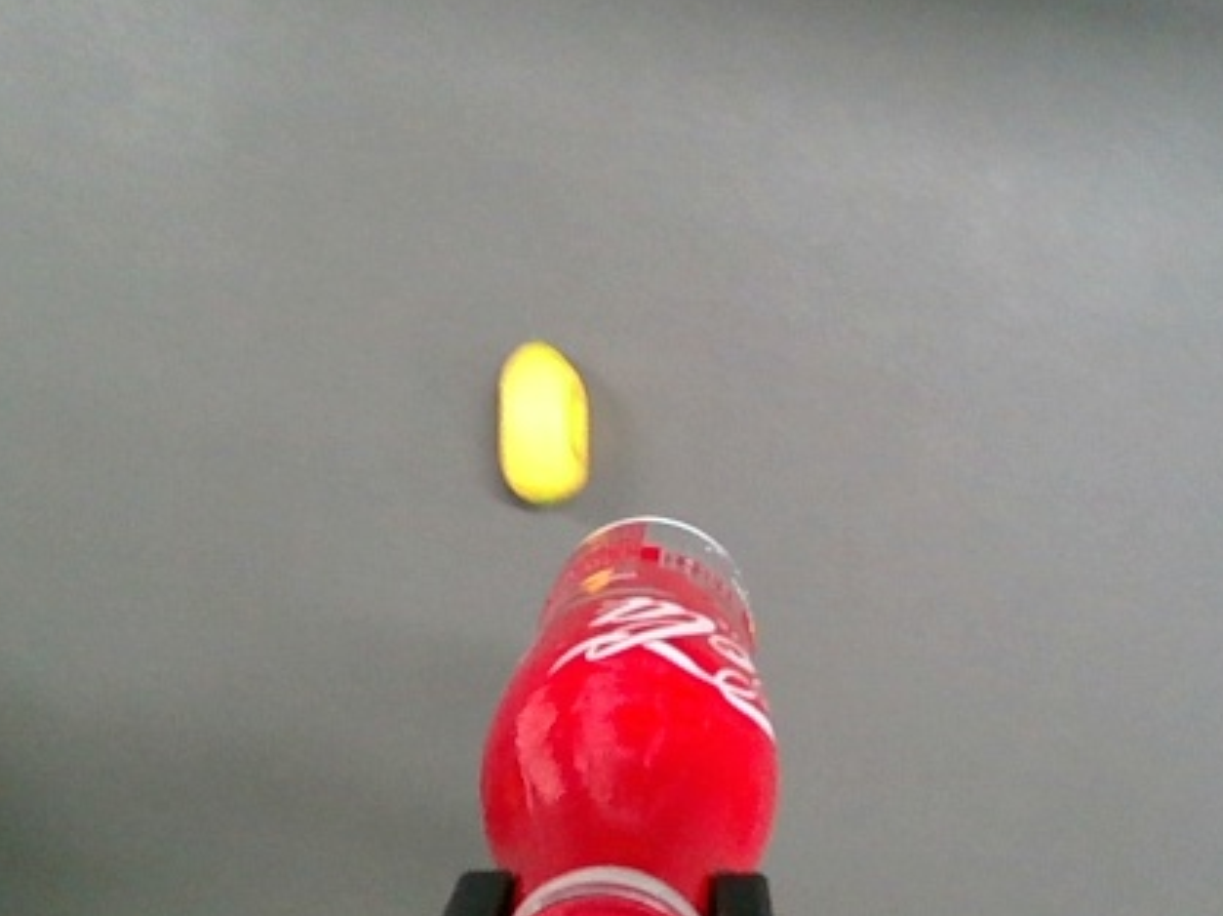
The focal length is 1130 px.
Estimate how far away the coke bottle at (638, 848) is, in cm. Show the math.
Physical size ≈ 3.9 cm
Endpoints: (492, 847), (761, 850)
Size in pixels = √((761 - 492)² + (850 - 847)²) = 269 px
Distance from the camera = focal length · physical size / size in pixels = 1130 · 3.9 / 269 = 16.4 cm
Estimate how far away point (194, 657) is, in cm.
65.6
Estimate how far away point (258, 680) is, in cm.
65.6
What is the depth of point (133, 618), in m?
0.65
